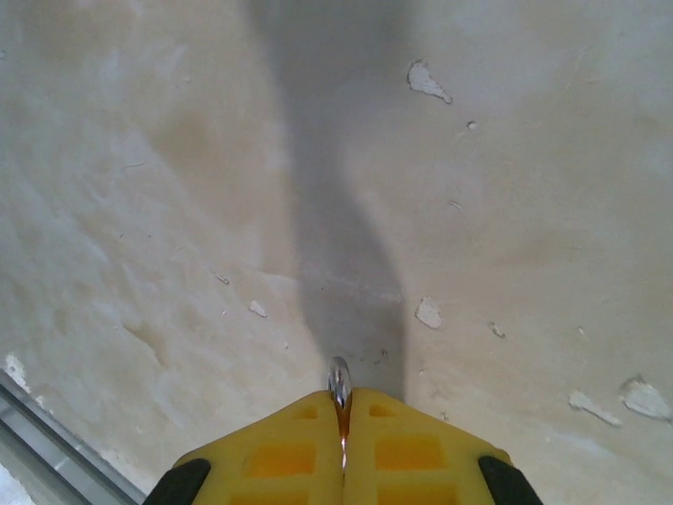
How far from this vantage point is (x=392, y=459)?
7.2 centimetres

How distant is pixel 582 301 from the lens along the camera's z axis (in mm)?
85

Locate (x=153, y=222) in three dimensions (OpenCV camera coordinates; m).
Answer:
(-0.065, -0.012, 0.145)

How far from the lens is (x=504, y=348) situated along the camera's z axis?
0.313 feet

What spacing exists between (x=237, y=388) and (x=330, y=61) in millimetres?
108

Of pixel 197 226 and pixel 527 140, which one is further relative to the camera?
pixel 197 226

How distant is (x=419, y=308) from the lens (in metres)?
0.10

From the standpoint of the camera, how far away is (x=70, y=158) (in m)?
0.16

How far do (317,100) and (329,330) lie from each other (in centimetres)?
6.2

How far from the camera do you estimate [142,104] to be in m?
0.14

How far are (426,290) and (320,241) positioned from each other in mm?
32

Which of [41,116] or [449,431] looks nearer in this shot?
[449,431]

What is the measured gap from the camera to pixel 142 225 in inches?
5.84

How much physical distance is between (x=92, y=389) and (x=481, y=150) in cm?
19.8

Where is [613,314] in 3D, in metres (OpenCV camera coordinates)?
(0.056, 0.012, 0.083)

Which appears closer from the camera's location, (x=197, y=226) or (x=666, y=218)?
(x=666, y=218)

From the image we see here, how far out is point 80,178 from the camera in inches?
6.31
